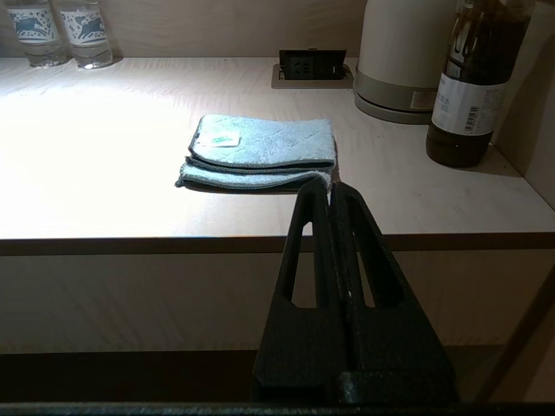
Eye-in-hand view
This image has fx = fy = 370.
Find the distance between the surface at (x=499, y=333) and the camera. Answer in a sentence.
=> Relative to the camera, the surface at (x=499, y=333) sits at a depth of 15.5in.
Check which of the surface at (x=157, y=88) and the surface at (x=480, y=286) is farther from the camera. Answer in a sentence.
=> Between the surface at (x=157, y=88) and the surface at (x=480, y=286), the object deeper in the scene is the surface at (x=157, y=88).
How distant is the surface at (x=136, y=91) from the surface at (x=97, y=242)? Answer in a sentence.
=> Measured point to point, the surface at (x=97, y=242) and the surface at (x=136, y=91) are 13.9in apart.
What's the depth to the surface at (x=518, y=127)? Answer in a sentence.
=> Measured from the camera, the surface at (x=518, y=127) is 15.0in away.
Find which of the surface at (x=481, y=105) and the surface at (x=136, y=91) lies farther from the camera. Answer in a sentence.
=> Between the surface at (x=481, y=105) and the surface at (x=136, y=91), the greater distance from the camera belongs to the surface at (x=136, y=91).
